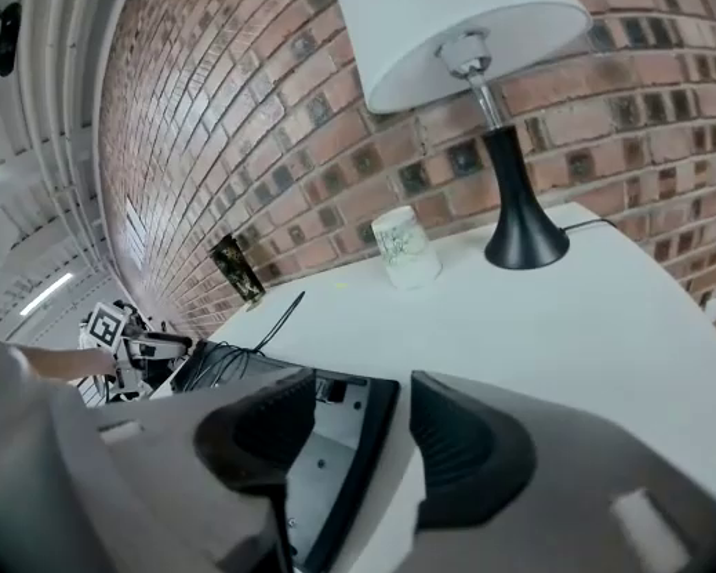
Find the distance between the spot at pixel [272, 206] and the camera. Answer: Around 17.3 inches.
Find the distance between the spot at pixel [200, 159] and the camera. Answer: Around 17.2 inches.
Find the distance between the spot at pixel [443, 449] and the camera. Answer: Around 2.8 inches.
